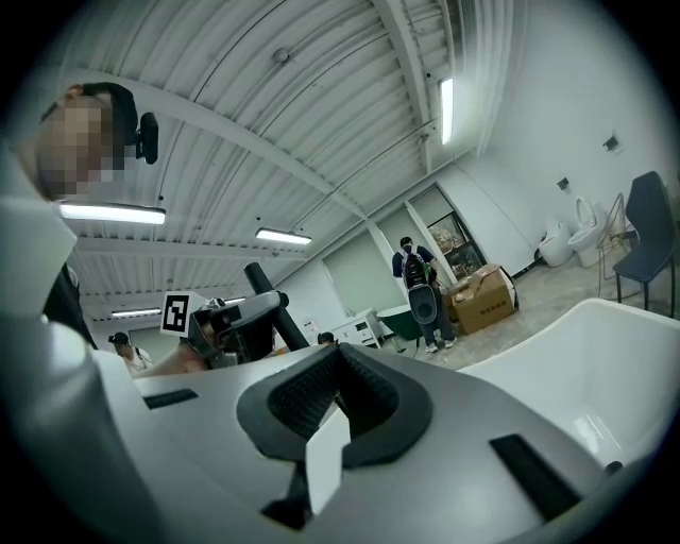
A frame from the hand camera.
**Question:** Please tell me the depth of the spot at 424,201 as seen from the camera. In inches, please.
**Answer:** The camera is 126.1 in from the spot at 424,201.

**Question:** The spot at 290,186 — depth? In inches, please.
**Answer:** That's 80.9 in.

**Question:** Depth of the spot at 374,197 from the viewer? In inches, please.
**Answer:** Its depth is about 128.2 in.

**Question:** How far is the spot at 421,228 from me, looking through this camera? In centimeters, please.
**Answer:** Estimated at 315.0 cm.

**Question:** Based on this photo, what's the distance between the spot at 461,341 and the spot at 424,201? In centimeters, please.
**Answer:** approx 287.3 cm

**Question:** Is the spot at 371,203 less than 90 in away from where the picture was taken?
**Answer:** no

